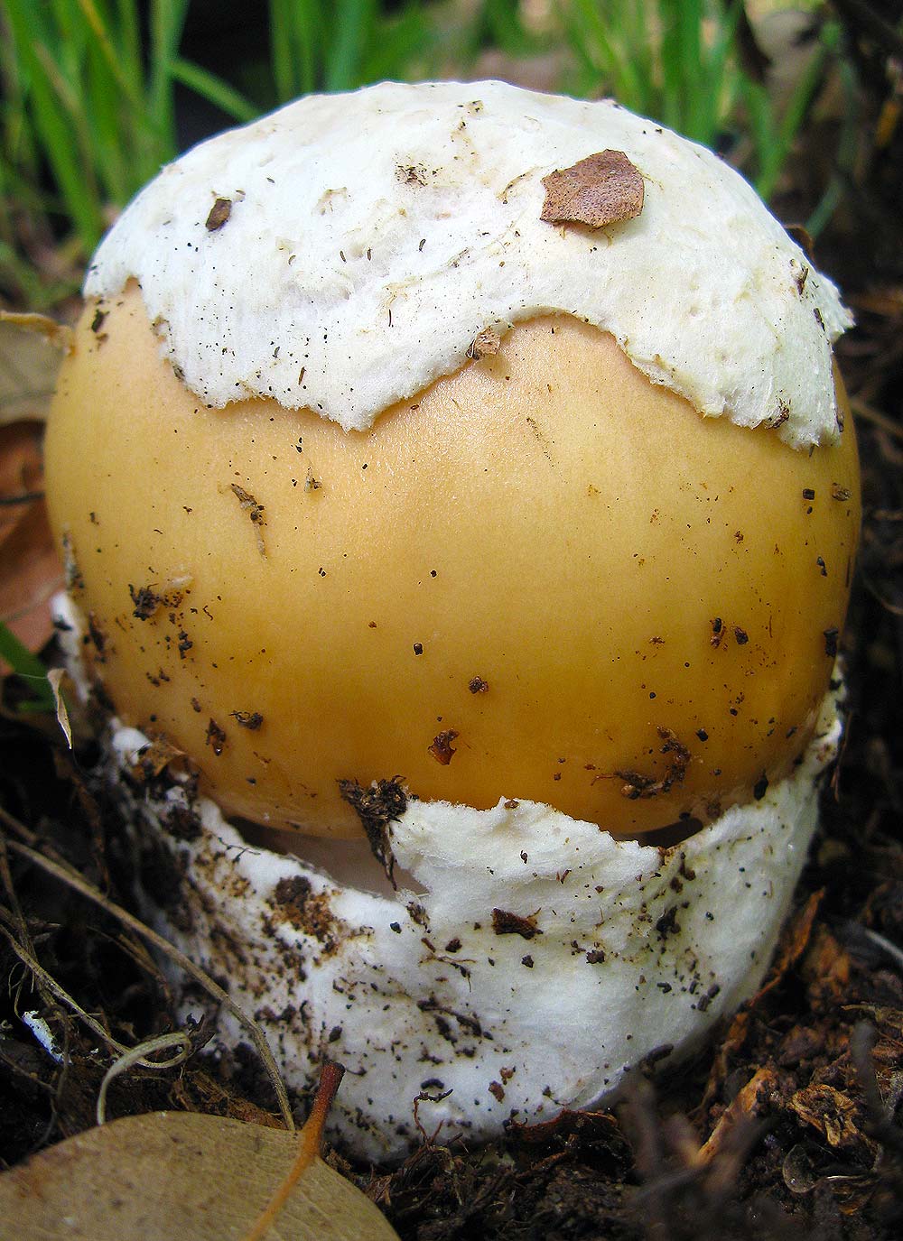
What would a ruler say the white spongy tissue at pixel (x=465, y=255) is, lengthwise, in millimetres? Tell me briefly.
Answer: About 64 mm, I think.
I need the width of the mushroom. Use millimetres. Tell me briefly.
Answer: 70 mm or so.
what's the real distance the white spongy tissue at pixel (x=465, y=255) to the mushroom at pixel (x=465, y=581)
Use millimetres. Tell me briefly.
Answer: That's roughly 28 mm.
Camera distance of the mushroom, in millimetres? Tell me briefly.
Answer: Roughly 124 mm.
